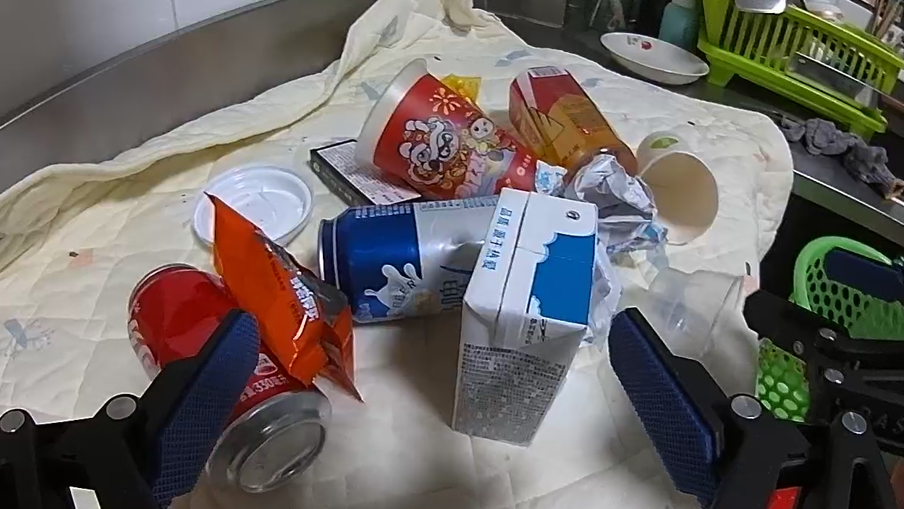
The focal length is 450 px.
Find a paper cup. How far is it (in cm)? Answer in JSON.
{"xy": [425, 134], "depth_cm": 28.8}
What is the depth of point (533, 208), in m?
0.171
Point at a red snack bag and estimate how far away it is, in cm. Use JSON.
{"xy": [305, 316], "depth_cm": 16.8}
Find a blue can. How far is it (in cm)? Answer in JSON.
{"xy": [401, 261], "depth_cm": 21.5}
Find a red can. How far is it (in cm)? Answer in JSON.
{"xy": [276, 431], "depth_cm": 14.1}
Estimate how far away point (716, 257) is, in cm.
29.8
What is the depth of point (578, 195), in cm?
24.1
